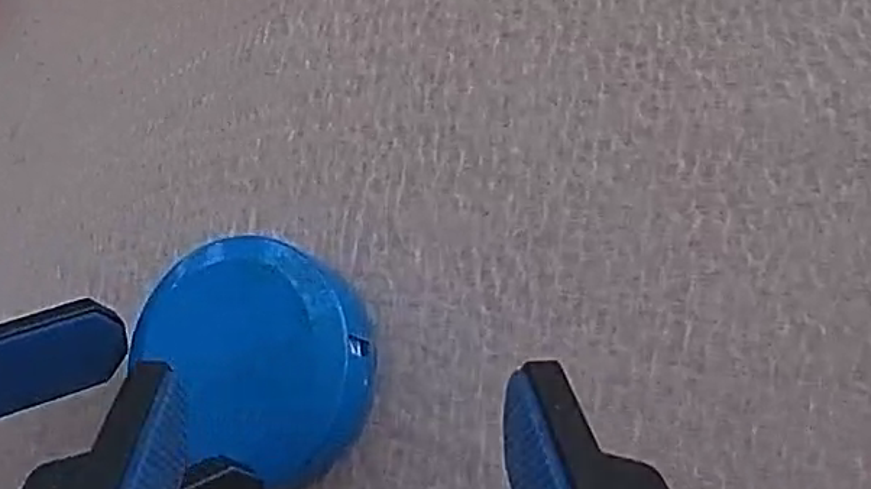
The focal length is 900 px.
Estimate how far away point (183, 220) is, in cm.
19.7
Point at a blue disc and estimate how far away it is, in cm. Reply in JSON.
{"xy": [268, 349], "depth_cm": 15.8}
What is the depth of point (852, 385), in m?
0.123
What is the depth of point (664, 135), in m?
0.153
